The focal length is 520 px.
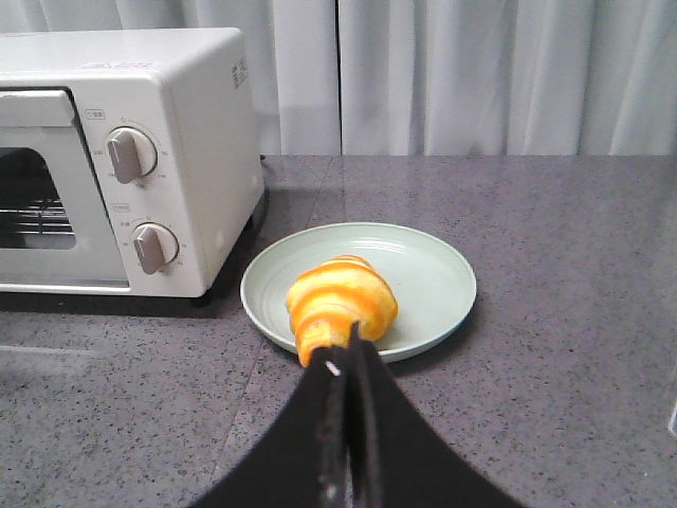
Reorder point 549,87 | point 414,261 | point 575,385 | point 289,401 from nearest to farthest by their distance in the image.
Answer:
point 289,401
point 575,385
point 414,261
point 549,87

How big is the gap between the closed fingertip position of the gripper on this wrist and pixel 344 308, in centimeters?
23.6

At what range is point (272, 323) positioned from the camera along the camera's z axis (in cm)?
42.5

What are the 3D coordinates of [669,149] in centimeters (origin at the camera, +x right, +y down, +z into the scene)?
(45.2, -12.4, 71.1)

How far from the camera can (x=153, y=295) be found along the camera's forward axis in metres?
0.429

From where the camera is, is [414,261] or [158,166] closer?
[158,166]

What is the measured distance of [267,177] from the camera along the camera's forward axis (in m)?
0.711

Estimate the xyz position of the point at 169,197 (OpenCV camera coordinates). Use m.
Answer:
(-0.120, -0.032, 0.380)

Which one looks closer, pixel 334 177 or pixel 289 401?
pixel 289 401

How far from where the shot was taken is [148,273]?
0.395m

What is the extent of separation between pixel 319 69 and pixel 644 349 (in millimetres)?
516

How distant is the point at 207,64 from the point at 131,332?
0.747 ft

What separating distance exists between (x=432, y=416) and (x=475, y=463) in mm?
41

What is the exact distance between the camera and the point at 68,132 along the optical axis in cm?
36.3

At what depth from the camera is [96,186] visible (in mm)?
386

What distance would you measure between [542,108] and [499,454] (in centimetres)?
52.1

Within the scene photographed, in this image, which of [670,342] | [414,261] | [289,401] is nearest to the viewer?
[289,401]

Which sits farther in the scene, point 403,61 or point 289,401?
point 403,61

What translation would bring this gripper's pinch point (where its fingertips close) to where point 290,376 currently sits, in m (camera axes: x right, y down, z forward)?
(-0.036, 0.067, 0.266)

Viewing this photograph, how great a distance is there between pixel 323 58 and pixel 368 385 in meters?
0.671

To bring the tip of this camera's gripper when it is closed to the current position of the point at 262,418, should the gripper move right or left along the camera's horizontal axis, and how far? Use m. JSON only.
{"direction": "left", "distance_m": 0.051}

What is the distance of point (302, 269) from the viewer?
1.605 feet

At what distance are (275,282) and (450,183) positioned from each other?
303 mm

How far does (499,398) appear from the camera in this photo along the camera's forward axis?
0.355 meters

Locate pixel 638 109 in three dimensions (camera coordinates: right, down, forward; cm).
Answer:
(39.6, -17.3, 68.6)

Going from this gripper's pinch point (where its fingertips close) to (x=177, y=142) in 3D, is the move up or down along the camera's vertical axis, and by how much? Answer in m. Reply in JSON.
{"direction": "up", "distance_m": 0.101}

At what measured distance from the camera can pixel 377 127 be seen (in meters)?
0.749
